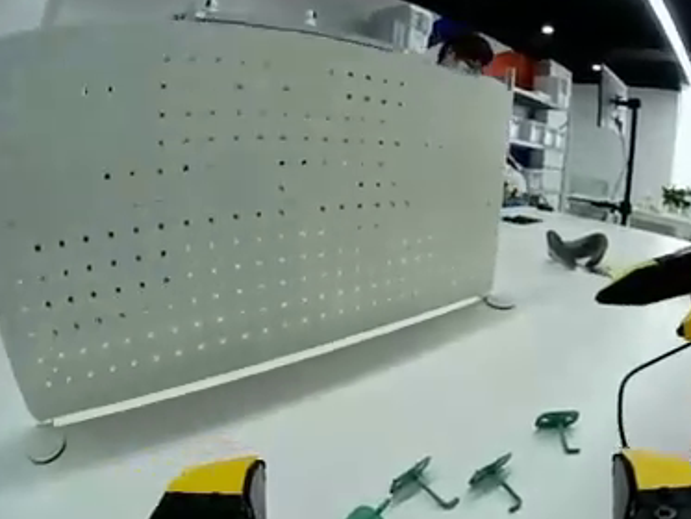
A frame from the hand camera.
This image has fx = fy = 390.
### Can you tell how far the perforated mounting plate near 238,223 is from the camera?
39.0 centimetres

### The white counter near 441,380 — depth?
41.8 centimetres

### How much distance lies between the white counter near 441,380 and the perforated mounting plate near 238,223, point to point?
28.0 centimetres

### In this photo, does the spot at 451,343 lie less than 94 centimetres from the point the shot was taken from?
yes

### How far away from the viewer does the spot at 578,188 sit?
393.5 centimetres

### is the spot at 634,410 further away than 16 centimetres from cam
yes

